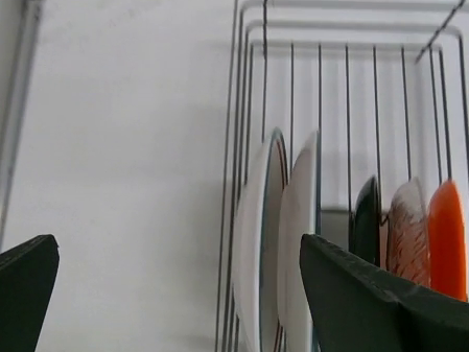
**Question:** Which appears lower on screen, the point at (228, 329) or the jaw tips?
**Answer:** The point at (228, 329) is lower in the picture.

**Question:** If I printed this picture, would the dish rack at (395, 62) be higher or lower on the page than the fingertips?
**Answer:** In the picture, the dish rack at (395, 62) appears higher than the fingertips.

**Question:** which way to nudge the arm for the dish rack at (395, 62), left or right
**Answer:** Right, judging by the image.

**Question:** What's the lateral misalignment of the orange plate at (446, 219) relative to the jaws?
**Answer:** Probably 19.5 centimeters to the right.

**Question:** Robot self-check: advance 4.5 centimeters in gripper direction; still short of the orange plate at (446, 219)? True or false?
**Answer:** True.

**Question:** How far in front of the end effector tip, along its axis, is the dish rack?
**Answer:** About 33.5 centimeters.

